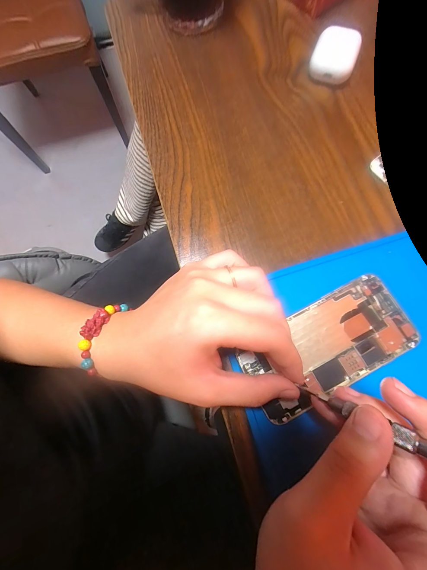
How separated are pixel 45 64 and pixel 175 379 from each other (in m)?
1.097

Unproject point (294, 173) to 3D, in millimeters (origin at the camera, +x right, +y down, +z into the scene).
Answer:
(80, -110, 249)

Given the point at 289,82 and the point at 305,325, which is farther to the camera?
the point at 289,82

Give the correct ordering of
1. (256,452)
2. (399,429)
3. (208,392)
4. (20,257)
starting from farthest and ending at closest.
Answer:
(20,257)
(256,452)
(208,392)
(399,429)

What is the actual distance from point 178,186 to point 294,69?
18.8cm

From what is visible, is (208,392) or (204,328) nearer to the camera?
(204,328)

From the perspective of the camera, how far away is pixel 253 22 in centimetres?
29.7

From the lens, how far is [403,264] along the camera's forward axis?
22.3cm

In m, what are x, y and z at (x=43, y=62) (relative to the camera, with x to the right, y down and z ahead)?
(-0.527, -0.690, 0.788)

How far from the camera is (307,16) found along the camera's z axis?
0.975ft

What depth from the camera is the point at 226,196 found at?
0.802 feet

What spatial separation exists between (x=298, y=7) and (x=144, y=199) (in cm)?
55.5

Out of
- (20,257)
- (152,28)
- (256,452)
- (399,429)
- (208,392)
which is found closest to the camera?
(399,429)

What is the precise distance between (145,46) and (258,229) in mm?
261

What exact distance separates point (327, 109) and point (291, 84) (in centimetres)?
4.8

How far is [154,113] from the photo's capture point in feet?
0.887

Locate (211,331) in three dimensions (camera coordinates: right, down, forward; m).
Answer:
(-0.001, 0.027, 0.147)

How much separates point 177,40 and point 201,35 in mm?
29

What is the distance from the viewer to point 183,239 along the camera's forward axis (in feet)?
0.771

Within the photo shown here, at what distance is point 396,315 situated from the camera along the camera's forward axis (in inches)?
8.13

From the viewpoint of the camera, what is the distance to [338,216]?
23.8 cm

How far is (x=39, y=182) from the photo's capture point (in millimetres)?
1184

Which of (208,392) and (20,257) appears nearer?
(208,392)
